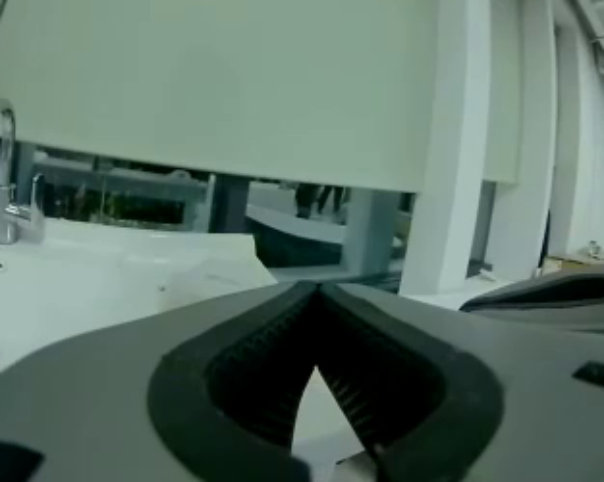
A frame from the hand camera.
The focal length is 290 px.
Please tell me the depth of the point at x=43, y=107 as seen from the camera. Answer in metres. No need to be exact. 0.53
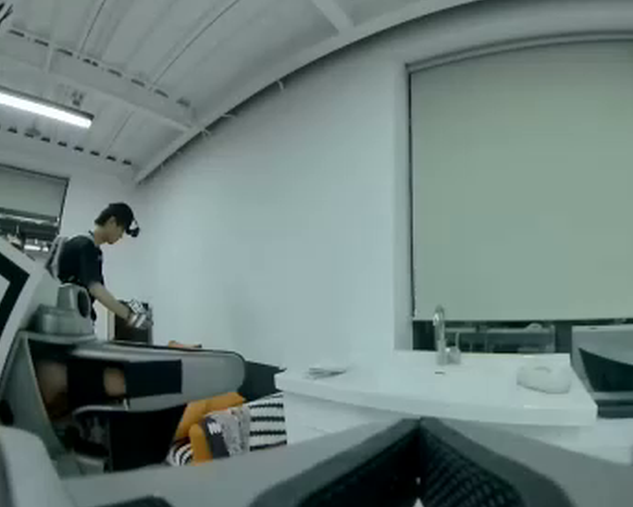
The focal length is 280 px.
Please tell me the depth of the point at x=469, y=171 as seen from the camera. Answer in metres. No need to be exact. 1.24
